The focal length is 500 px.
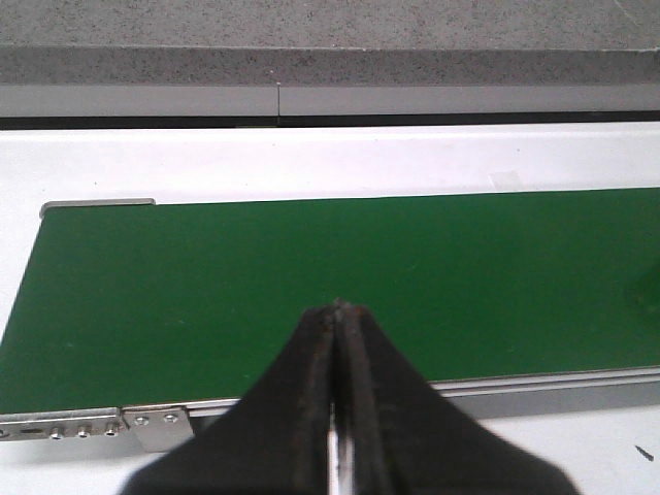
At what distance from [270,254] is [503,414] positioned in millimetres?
199

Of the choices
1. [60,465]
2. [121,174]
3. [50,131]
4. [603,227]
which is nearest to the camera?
[60,465]

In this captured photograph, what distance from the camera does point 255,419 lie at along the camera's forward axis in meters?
0.068

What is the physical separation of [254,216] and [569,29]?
38.7cm

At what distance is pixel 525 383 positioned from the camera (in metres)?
0.308

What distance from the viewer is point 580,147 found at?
1.809 feet

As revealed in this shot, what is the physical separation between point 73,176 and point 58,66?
99mm

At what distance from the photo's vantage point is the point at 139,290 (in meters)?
0.327

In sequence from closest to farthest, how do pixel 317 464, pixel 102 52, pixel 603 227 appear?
pixel 317 464, pixel 603 227, pixel 102 52

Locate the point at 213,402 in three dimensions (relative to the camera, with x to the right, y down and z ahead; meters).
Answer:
(-0.066, 0.100, 0.285)

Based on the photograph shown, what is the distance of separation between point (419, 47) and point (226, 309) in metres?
0.311

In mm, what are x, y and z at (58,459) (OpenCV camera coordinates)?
(-173, 149, 323)

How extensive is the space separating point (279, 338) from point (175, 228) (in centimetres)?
11.5

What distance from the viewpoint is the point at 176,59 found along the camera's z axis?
462 mm

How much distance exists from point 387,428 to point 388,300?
270mm

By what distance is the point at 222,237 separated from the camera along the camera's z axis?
0.358 m

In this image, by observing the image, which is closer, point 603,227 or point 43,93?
point 603,227

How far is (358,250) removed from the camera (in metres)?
0.358

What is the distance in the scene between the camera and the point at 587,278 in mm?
353

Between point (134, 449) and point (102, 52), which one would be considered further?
point (102, 52)

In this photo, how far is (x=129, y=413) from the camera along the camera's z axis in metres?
0.280

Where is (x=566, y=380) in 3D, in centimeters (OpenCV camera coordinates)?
(14.3, 9.4, 31.0)

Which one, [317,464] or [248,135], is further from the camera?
[248,135]
